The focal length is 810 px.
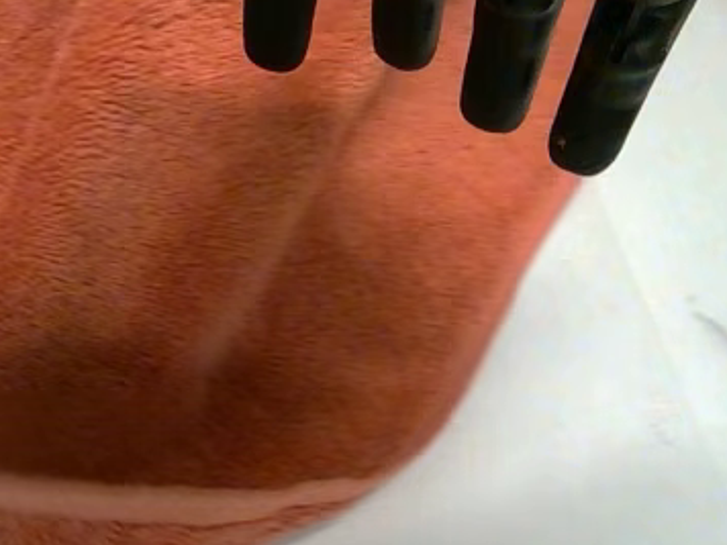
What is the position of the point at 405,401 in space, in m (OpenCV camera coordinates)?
(0.012, 0.037, 0.234)

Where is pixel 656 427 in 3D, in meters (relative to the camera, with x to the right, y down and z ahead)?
(0.097, 0.052, 0.279)

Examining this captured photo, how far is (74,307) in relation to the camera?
20.6cm

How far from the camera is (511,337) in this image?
0.872 ft

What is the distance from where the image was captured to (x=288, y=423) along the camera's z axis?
0.213 metres

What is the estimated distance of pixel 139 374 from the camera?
20.4 centimetres

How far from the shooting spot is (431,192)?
27.4cm

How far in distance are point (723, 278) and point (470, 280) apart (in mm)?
123

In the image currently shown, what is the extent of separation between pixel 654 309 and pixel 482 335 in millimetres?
81

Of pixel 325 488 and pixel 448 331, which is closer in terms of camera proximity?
pixel 325 488

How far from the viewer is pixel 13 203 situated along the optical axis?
8.28 inches

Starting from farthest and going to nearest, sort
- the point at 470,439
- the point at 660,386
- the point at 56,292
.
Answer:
the point at 660,386 → the point at 470,439 → the point at 56,292

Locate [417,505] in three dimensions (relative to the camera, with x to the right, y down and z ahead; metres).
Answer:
(0.015, 0.064, 0.222)

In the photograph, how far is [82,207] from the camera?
0.218 metres

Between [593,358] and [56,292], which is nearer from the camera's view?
[56,292]

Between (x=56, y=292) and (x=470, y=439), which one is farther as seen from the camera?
(x=470, y=439)

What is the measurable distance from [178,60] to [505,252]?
0.123 m

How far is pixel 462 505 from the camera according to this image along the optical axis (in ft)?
0.751

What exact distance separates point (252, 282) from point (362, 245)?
0.040 m

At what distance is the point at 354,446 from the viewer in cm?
22.0

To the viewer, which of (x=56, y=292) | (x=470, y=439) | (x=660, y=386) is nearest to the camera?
(x=56, y=292)

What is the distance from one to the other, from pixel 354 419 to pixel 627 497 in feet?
0.319

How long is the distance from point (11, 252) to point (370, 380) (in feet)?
0.343
